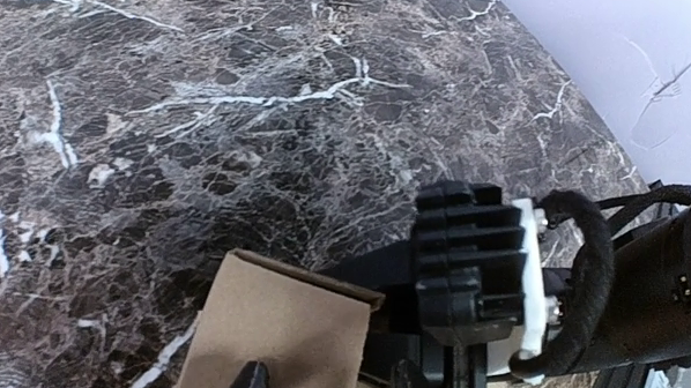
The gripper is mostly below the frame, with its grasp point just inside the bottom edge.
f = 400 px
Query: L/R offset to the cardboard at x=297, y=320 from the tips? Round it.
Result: Left by 1 centimetre
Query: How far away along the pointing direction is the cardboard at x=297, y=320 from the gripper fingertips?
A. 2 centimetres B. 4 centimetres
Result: A.
